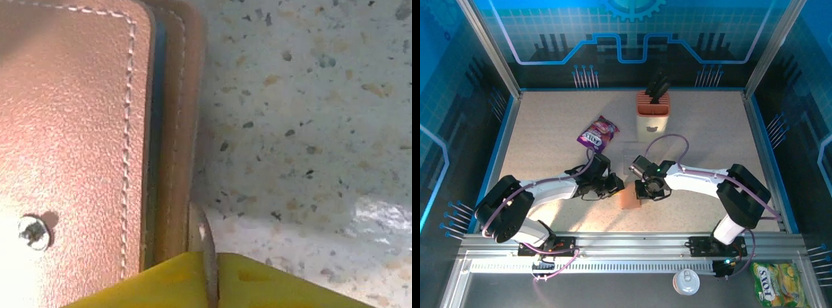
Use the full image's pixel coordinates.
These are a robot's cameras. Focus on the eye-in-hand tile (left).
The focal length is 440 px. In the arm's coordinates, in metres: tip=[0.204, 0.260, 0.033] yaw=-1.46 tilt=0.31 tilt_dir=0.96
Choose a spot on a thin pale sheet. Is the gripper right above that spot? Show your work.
Thin pale sheet: at (203, 231)
Going straight down, the gripper lands at: (234, 221)
Gap right in the picture ≈ -0.002 m
Gap up in the picture ≈ 0.011 m (as if seen from straight overhead; perspective puts the point's pixel below the landing spot)
Picture right, in the arm's axes = (cos(yaw), sin(yaw)) = (cos(-1.46), sin(-1.46)) = (0.111, -0.994)
Picture up, in the arm's axes = (-sin(yaw), cos(yaw)) = (0.994, 0.111)
Move = gap right × picture right + gap up × picture up = -0.002 × (0.111, -0.994) + 0.011 × (0.994, 0.111) = (0.011, 0.003) m
Target = tip + move = (0.204, 0.260) + (0.011, 0.003) = (0.215, 0.263) m
Distance to move = √(0.011² + 0.003²) = 0.011 m
Lined up (within 0.02 m)? 0.011 < 0.02, so yes
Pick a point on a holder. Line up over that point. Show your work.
Holder: at (24, 119)
Going straight down, the gripper lands at: (234, 221)
Gap right in the picture ≈ -0.037 m
Gap up in the picture ≈ 0.033 m
Picture right, in the arm's axes = (cos(yaw), sin(yaw)) = (cos(-1.46), sin(-1.46)) = (0.111, -0.994)
Picture up, in the arm's axes = (-sin(yaw), cos(yaw)) = (0.994, 0.111)
Move = gap right × picture right + gap up × picture up = -0.037 × (0.111, -0.994) + 0.033 × (0.994, 0.111) = (0.029, 0.040) m
Target = tip + move = (0.204, 0.260) + (0.029, 0.040) = (0.233, 0.300) m
Distance to move = √(0.029² + 0.040²) = 0.049 m
Lined up already (within 0.02 m)? 0.049 ≥ 0.02, so no
